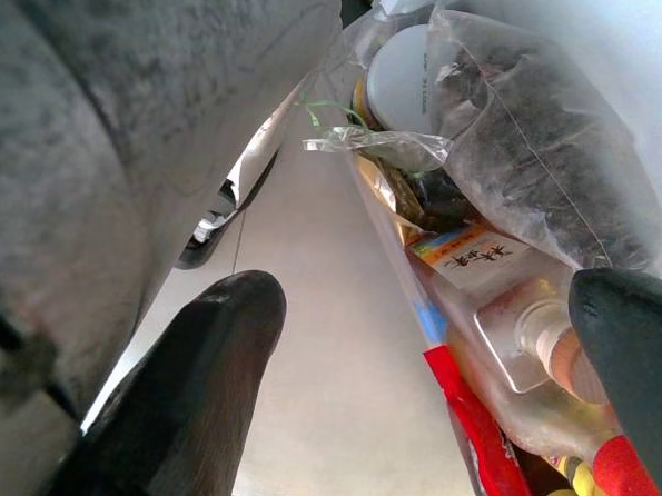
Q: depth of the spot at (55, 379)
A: Approx. 6.5cm.
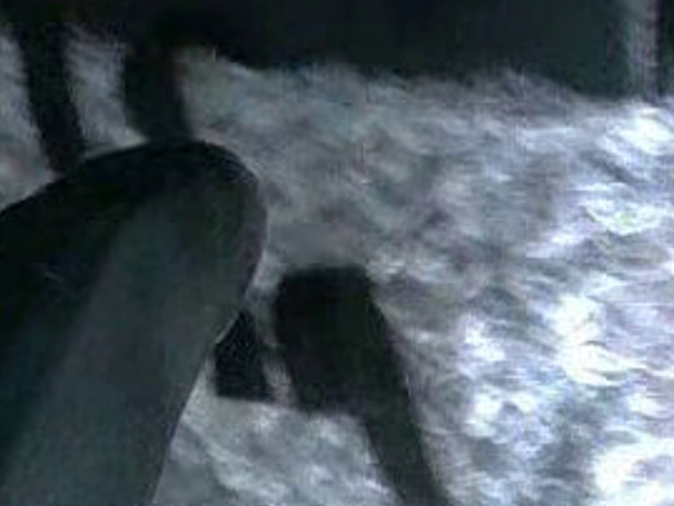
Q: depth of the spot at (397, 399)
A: Approx. 13.3cm.
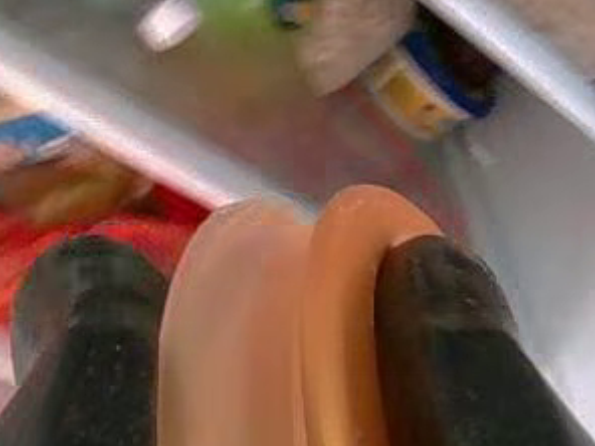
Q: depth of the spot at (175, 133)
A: Approx. 41.4cm.
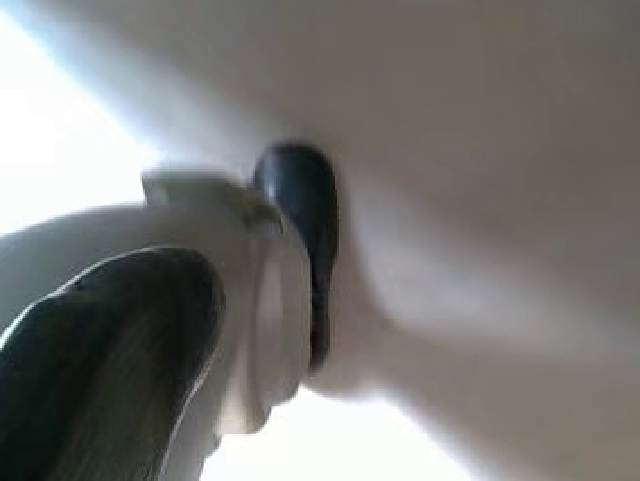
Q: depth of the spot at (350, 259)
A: Approx. 61.7cm.
